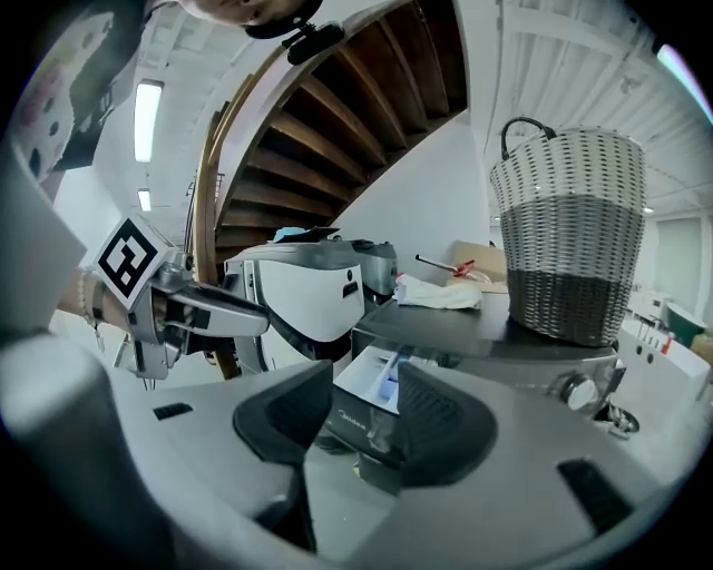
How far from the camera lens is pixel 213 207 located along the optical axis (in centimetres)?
100.2

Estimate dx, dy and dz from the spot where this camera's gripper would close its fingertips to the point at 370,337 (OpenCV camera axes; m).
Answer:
(0.030, 0.073, 0.251)

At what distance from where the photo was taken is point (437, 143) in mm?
1316

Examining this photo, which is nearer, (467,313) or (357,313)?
(467,313)

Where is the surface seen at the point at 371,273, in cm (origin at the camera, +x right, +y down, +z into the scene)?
(8.9, -6.1, 127.9)

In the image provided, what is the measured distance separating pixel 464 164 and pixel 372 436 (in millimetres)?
2043

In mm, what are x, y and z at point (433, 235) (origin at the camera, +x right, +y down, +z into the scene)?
(744, -461, 1573)

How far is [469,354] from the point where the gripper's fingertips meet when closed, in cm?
24.4

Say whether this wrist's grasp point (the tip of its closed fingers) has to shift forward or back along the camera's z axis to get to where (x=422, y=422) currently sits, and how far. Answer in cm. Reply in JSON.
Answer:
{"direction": "back", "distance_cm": 2.6}

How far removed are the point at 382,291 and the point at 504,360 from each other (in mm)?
1095

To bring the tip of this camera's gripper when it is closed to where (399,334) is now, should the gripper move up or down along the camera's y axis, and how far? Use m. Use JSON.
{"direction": "down", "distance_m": 0.058}

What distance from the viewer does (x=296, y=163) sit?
112.1 cm

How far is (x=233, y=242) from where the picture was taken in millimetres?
1353

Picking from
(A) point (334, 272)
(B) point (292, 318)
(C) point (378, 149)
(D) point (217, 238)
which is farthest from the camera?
(C) point (378, 149)

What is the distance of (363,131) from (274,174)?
788 millimetres

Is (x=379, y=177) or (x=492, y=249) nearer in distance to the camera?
(x=492, y=249)

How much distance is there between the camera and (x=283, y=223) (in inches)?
62.87

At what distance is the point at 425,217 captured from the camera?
156.1 centimetres

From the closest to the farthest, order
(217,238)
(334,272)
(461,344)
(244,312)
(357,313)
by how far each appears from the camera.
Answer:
(244,312) → (461,344) → (334,272) → (357,313) → (217,238)

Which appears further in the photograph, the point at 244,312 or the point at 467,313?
the point at 467,313

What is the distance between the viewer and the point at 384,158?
1.484m

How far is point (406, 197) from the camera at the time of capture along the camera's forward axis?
5.170 ft

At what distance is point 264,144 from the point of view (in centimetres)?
83.4

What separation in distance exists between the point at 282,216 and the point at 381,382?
176.5cm

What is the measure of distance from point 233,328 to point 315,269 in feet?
1.517

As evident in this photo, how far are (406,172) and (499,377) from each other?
184.5cm

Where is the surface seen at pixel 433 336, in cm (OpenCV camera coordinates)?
(14.9, 11.3, 31.3)
